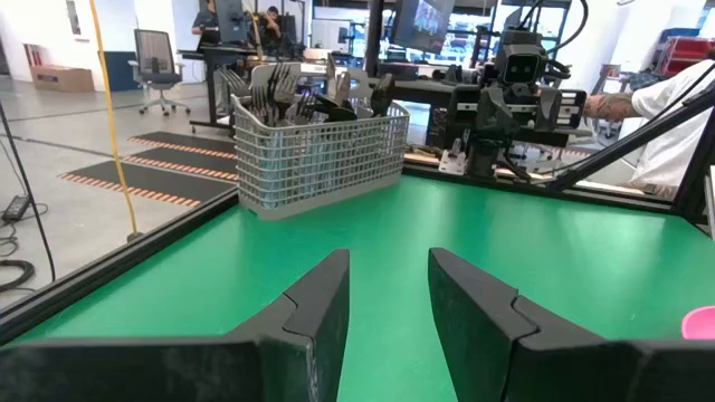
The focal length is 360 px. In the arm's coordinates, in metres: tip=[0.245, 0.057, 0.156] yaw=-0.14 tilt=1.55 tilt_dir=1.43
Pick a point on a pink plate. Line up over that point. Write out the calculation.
Pink plate: at (698, 322)
Going straight down, the gripper lands: below the picture
Error right in the picture ≈ 0.311 m
Error up in the picture ≈ 0.175 m
Picture right, in the arm's axes = (cos(yaw), sin(yaw)) = (cos(-0.14), sin(-0.14)) = (0.990, -0.140)
Picture up, in the arm's axes = (-sin(yaw), cos(yaw)) = (0.140, 0.990)
Move = error right × picture right + error up × picture up = 0.311 × (0.990, -0.140) + 0.175 × (0.140, 0.990) = (0.332, 0.130) m
Goal = tip + move = (0.245, 0.057) + (0.332, 0.130) = (0.577, 0.187) m
Length of the move = √(0.332² + 0.130²) = 0.357 m
Lined up before the move (within 0.02 m)? 0.357 ≥ 0.02, so no
